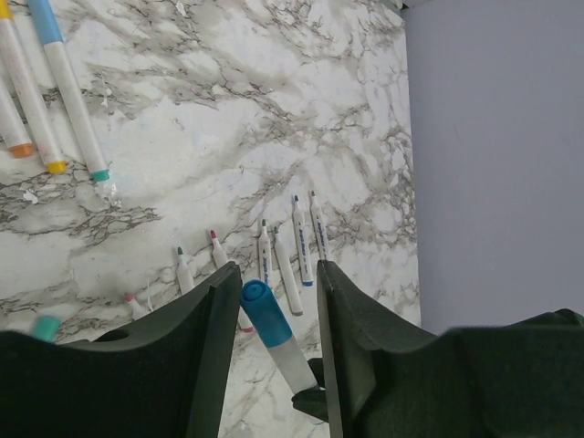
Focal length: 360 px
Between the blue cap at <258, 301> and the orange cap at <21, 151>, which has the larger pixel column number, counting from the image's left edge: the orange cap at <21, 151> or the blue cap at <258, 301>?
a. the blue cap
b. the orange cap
a
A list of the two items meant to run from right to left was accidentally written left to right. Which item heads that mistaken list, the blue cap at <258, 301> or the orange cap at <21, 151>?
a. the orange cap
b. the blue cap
a
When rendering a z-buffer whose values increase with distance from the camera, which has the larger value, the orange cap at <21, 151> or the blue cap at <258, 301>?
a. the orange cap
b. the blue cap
a
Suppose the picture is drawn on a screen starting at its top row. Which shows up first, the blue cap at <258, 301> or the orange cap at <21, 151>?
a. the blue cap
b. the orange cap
b
